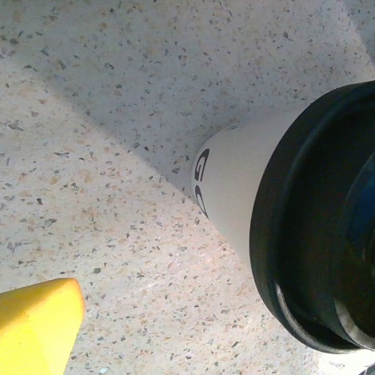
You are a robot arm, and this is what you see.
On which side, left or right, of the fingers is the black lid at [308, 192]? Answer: I'm going with right.
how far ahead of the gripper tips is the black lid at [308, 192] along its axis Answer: I'd say 0.5 cm.
